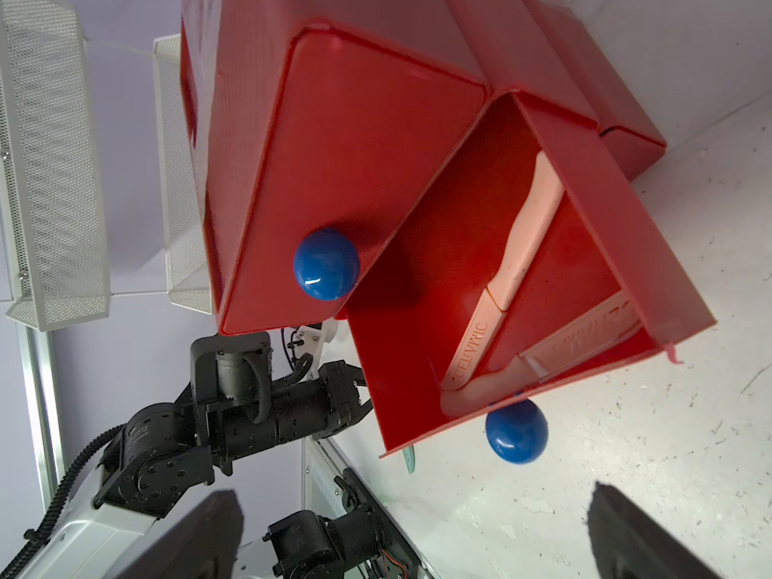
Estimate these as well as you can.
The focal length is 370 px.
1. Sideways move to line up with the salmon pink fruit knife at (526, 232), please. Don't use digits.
right sixty-two millimetres
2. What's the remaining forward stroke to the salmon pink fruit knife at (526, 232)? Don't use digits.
one hundred thirty millimetres
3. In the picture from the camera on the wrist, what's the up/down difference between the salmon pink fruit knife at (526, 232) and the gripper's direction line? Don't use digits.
up twenty-eight millimetres
